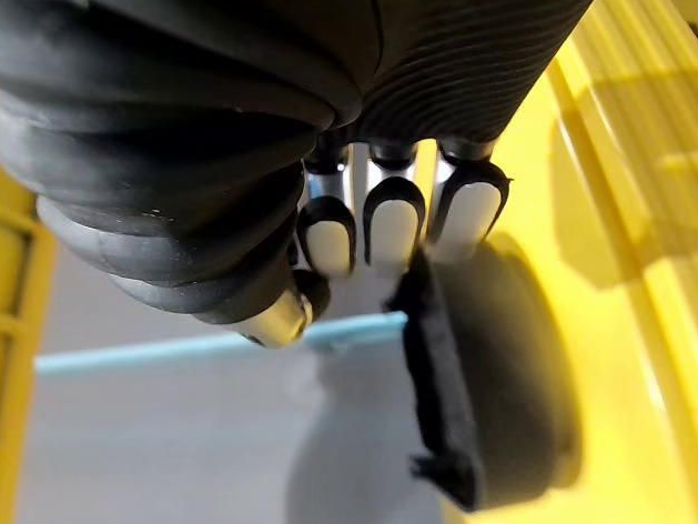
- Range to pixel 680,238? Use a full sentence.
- From the viewpoint of this photo, pixel 680,238 is 11.5cm away.
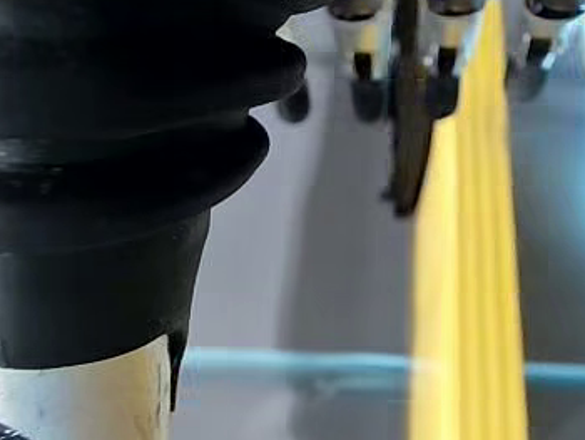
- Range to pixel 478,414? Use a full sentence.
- From the viewpoint of this photo, pixel 478,414 is 33.6cm away.
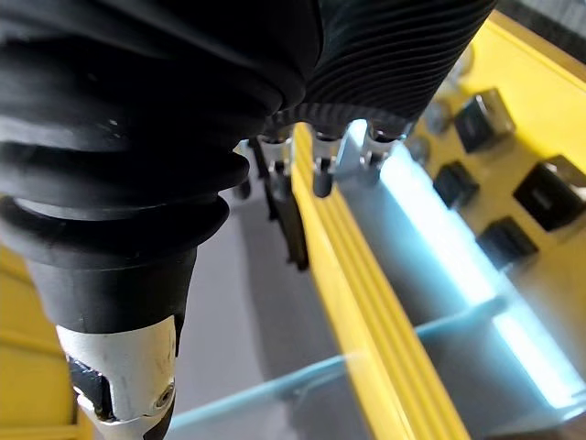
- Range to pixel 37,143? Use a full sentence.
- From the viewpoint of this photo, pixel 37,143 is 4.0cm away.
